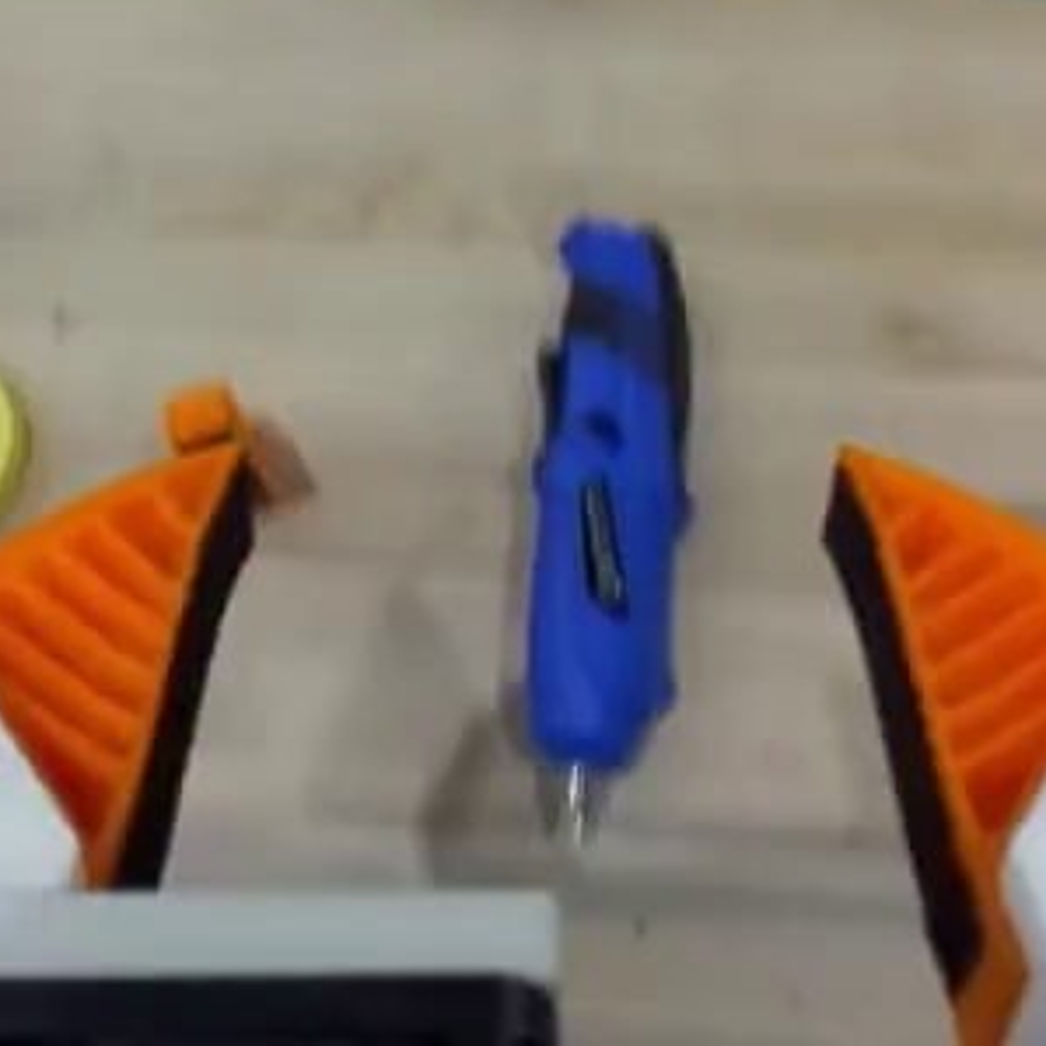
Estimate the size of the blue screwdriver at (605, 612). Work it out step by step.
Real size ≈ 21.2 cm
Edges: (596, 824), (623, 227)
Apparent size = √((623 - 596)² + (824 - 227)²) = 598 px
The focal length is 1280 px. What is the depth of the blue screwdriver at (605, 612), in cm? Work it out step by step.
Distance from the camera = focal length · real size / apparent size = 1280 · 21.2 / 598 = 45.4 cm
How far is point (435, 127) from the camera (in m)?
0.537
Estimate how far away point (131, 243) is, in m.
0.517
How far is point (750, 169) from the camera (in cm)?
52.7
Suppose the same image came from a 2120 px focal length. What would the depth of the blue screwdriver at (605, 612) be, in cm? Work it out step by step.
Distance from the camera = focal length · real size / apparent size = 2120 · 21.2 / 598 = 75.2 cm
